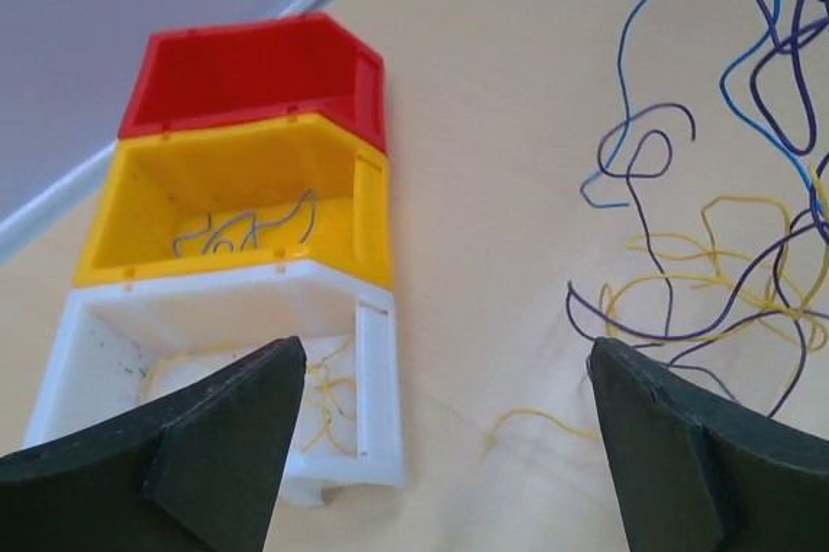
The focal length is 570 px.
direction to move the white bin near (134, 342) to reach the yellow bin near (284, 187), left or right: right
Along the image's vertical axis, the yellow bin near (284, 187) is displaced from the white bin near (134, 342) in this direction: up.
